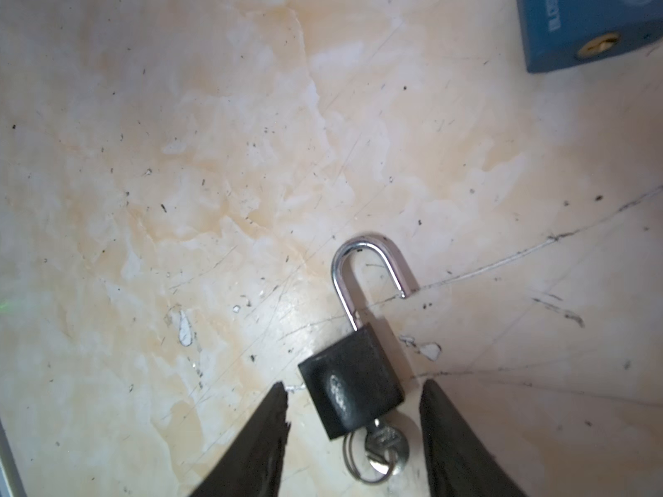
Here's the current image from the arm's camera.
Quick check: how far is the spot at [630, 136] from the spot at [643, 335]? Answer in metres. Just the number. 0.059
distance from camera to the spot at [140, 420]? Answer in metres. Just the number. 0.154
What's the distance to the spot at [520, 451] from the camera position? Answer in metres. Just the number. 0.090
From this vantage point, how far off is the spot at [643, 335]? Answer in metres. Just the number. 0.079
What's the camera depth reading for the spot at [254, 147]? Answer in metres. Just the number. 0.136
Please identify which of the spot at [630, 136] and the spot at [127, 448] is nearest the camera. spot at [630, 136]
